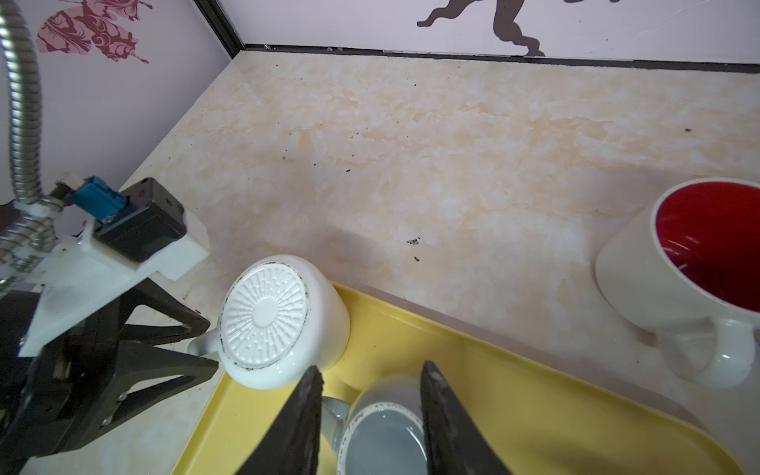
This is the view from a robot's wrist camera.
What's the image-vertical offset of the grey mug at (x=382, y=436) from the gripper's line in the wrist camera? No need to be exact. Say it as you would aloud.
Six centimetres down

